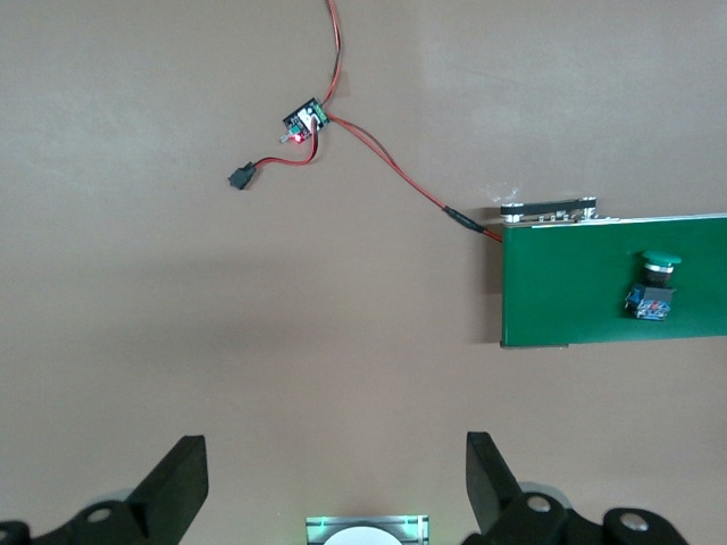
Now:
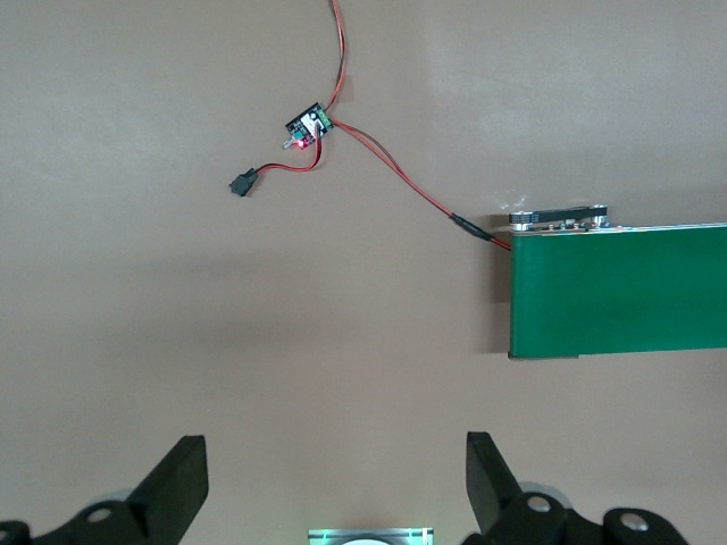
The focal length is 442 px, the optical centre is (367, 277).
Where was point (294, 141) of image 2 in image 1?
[291, 135]
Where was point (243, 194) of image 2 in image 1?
[242, 187]
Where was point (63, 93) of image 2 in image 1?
[65, 89]
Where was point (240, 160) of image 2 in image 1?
[238, 154]
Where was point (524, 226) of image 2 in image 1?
[515, 218]
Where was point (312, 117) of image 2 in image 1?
[309, 112]
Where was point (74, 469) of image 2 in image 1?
[76, 459]
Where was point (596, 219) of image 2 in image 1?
[586, 211]
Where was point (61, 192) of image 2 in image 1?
[64, 186]
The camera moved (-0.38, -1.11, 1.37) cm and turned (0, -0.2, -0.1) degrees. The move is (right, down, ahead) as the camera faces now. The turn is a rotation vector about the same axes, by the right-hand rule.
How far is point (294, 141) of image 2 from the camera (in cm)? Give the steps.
Match in image 1: (291, 135)
Lens distortion: small
Corrected for the turn = (291, 135) rotated by (0, 0.2, 0.1) degrees = (293, 135)
Parallax in y = 135 - 141 = -6 px, too small to triangulate
Depth by eye: about 53.9 cm
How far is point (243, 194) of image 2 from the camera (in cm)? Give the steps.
Match in image 1: (242, 187)
Lens distortion: small
Corrected for the turn = (242, 187) rotated by (0, 0.2, 0.1) degrees = (244, 187)
Parallax in y = 187 - 194 = -7 px, too small to triangulate
Depth by eye: about 56.1 cm
